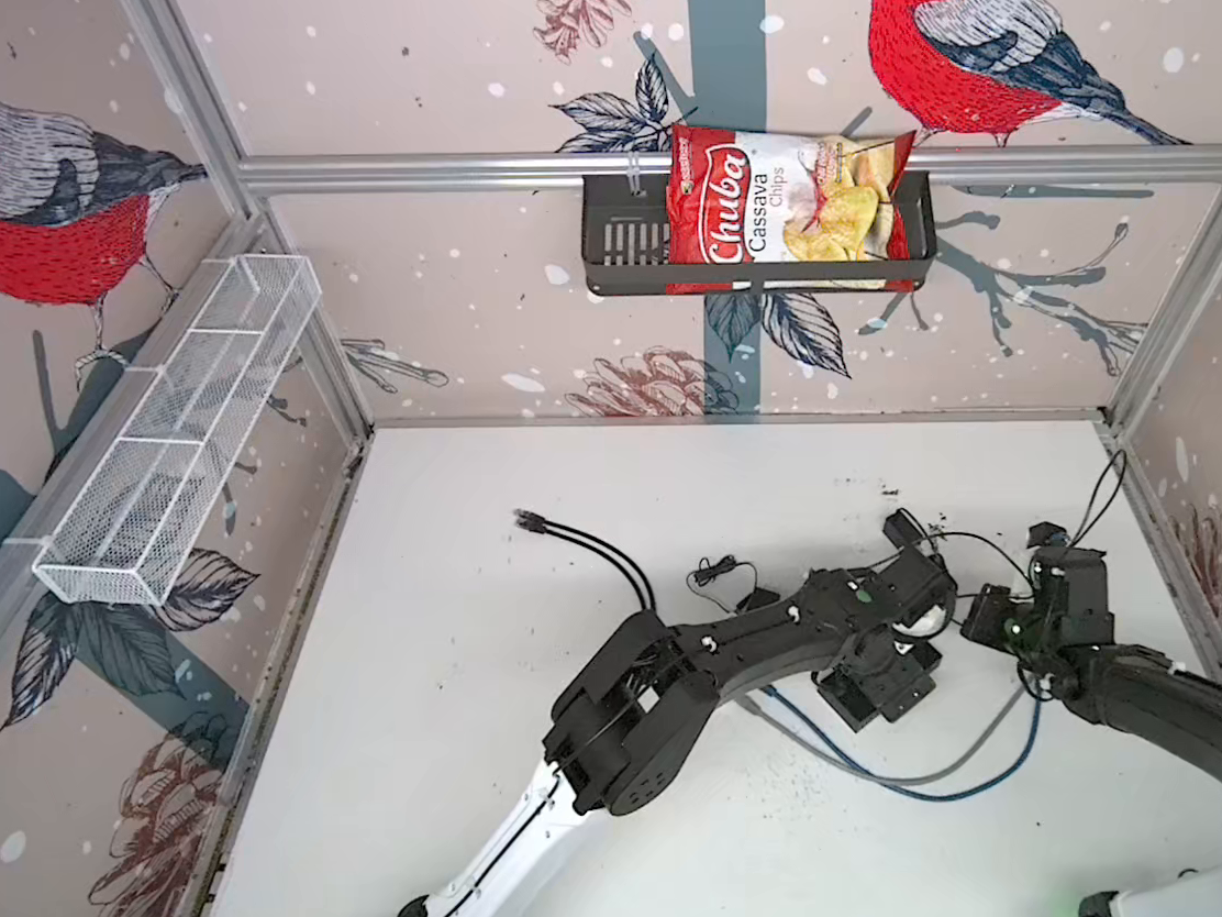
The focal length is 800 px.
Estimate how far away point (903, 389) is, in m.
1.262
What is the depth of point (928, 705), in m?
0.937
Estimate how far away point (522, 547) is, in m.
1.102
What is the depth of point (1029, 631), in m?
0.801
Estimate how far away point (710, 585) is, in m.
1.048
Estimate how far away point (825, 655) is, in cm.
69.1
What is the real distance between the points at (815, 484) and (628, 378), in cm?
33.5
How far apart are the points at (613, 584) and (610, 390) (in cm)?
34.7
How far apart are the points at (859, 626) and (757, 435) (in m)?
0.637
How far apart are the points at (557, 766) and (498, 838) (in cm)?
8.4
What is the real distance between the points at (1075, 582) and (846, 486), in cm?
45.7
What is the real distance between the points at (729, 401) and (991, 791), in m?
0.674
